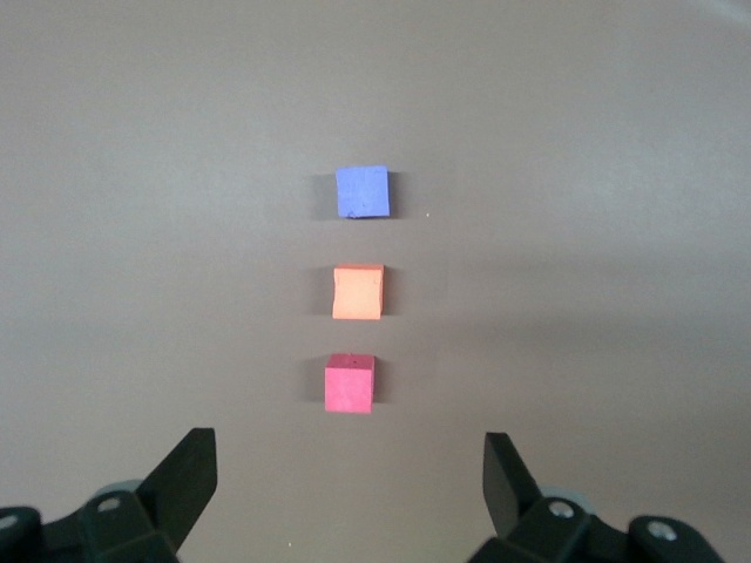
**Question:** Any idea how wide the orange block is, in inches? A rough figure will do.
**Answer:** Maybe 2 inches.

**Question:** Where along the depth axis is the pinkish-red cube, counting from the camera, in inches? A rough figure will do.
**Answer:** 23 inches from the camera.

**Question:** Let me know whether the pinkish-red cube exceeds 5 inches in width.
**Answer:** No

